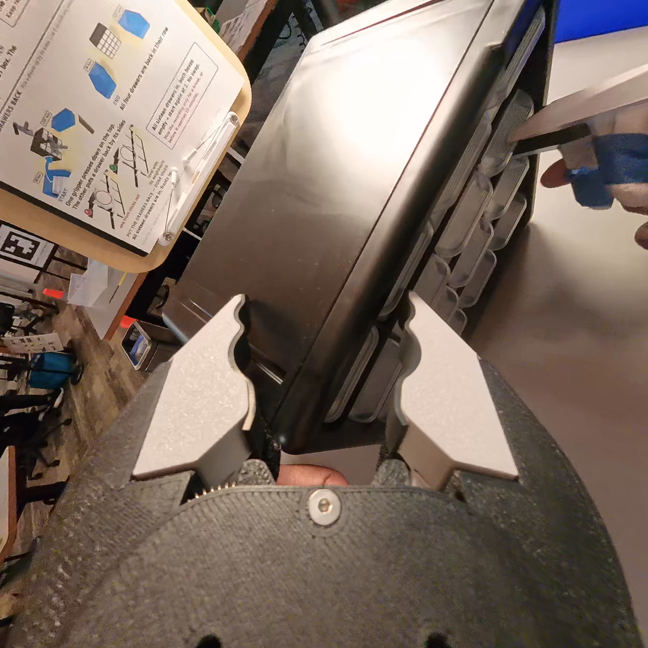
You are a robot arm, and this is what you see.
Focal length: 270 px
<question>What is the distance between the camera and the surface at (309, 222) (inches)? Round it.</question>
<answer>6 inches</answer>
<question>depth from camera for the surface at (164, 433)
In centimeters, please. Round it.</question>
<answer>7 centimeters</answer>
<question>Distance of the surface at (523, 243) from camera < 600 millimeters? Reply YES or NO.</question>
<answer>YES</answer>
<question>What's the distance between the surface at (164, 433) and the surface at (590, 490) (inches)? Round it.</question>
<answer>12 inches</answer>
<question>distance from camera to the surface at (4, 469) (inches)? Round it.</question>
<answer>67 inches</answer>
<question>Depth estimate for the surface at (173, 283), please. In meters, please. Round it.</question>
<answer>2.59 meters</answer>
